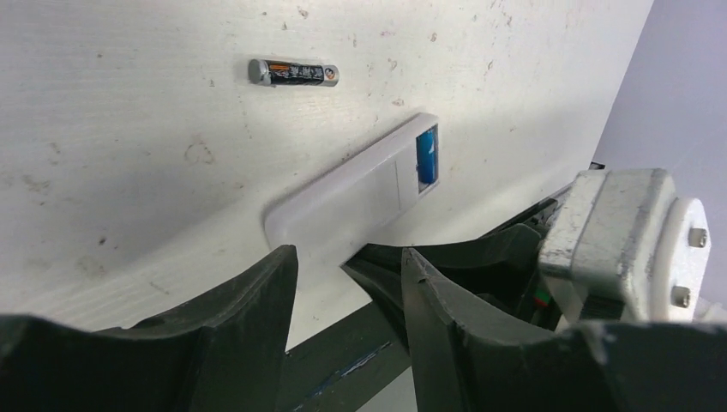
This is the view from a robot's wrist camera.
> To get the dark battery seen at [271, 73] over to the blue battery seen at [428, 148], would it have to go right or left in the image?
right
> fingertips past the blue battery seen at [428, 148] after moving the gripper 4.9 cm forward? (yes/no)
no
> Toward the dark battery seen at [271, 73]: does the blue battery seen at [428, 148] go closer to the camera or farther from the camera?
closer
